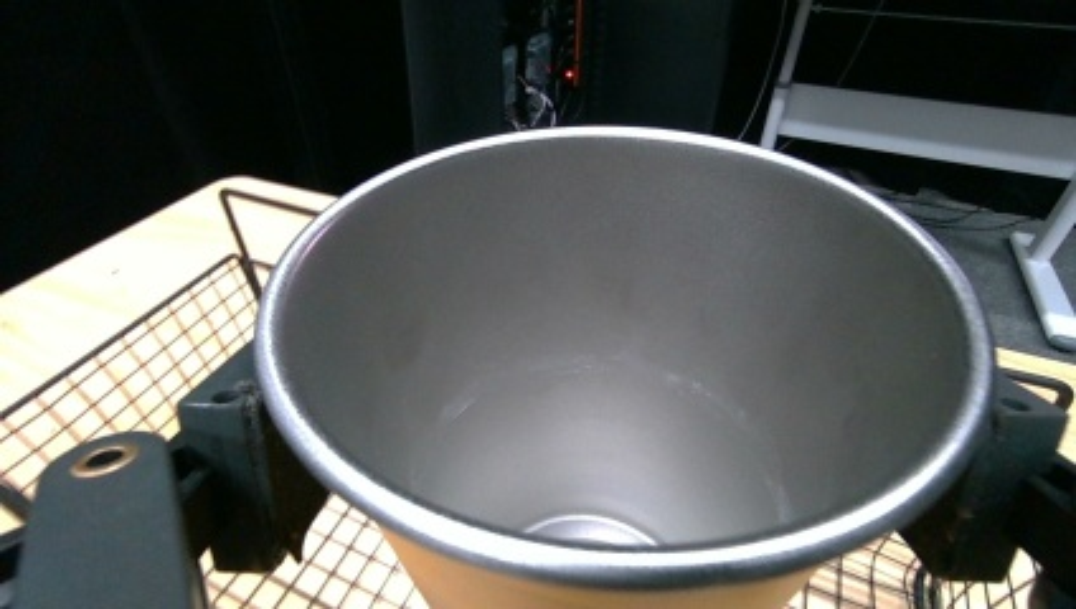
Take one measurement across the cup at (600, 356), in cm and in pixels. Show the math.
True size ≈ 8.1 cm
Opposite edges: (259, 327), (992, 390)
Size in pixels = √((992 - 259)² + (390 - 327)²) = 736 px
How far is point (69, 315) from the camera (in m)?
0.393
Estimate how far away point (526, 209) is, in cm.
10.7
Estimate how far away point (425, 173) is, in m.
0.092
